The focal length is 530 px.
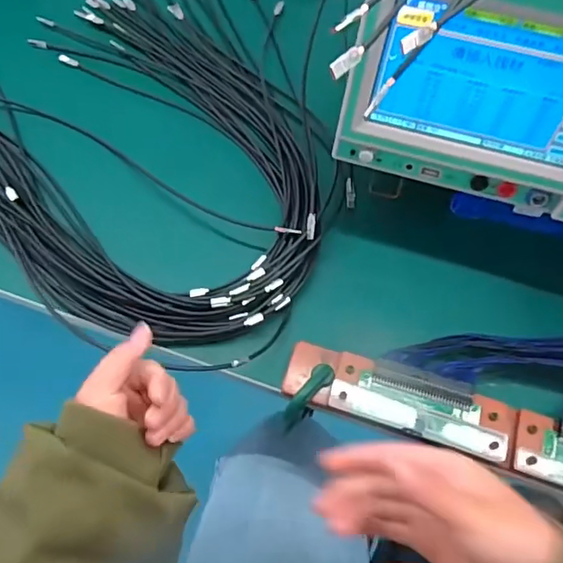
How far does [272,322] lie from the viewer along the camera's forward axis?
472 mm

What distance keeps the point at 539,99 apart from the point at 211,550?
1.609 feet

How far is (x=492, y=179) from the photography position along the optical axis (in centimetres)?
42.6

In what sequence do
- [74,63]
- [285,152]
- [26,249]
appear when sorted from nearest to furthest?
[26,249]
[285,152]
[74,63]

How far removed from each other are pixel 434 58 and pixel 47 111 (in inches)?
16.07

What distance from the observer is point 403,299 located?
515mm

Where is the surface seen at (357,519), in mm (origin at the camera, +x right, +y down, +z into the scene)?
(47, 148, 328)

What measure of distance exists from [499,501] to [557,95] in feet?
0.878

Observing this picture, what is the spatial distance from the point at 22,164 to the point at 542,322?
0.528 m

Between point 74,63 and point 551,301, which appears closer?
point 551,301

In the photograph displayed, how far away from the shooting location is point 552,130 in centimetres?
38.5

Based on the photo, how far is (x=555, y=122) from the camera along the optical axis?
15.01 inches

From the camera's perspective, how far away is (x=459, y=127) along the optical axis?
1.318 feet

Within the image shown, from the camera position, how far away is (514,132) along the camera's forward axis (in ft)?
1.293

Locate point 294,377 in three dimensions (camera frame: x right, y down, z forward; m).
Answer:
(0.010, 0.082, 0.447)

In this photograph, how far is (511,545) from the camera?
0.950ft

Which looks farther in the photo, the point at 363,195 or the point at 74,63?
the point at 74,63

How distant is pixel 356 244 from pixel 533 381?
19.4 cm

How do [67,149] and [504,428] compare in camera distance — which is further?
[67,149]

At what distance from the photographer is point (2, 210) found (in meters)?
0.495

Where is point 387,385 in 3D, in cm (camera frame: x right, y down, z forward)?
(8.7, 8.6, 43.7)

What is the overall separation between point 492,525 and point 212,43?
1.838 feet

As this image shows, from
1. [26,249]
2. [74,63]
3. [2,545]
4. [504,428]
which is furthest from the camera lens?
[74,63]
